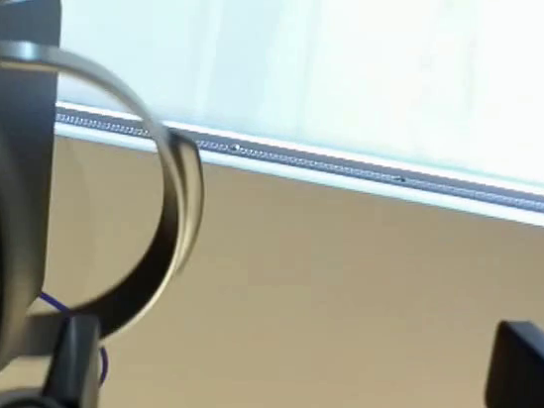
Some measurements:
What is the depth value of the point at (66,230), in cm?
82.6

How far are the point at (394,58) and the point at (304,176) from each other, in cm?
16.7

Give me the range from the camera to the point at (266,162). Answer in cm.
83.6

